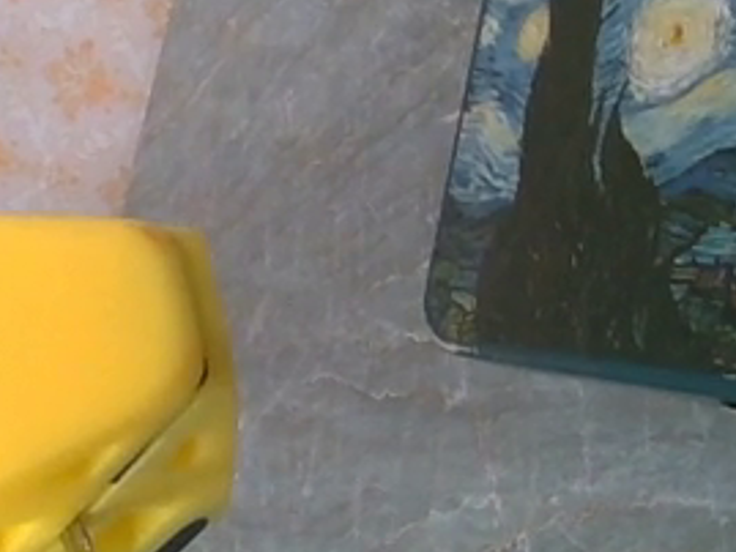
(1) What's the depth of the key seen at column 94, row 550 in this frame, in centimeters? Round it.
Solution: 10 centimeters
(2) depth from camera for the point at column 419, row 419
(Unit: centimeters) Round it.
Solution: 36 centimeters
(3) How far away from the viewer does the point at column 704, row 441 sit, in centimeters? Round it.
Solution: 27 centimeters
(4) From where the camera sits, does the point at column 53, row 181 lie nearer than the point at column 441, row 266? (Y/N)
Solution: N
(5) how far away is the point at column 480, row 97 from the camera in this shot
(Unit: centimeters) Round it.
Solution: 24 centimeters
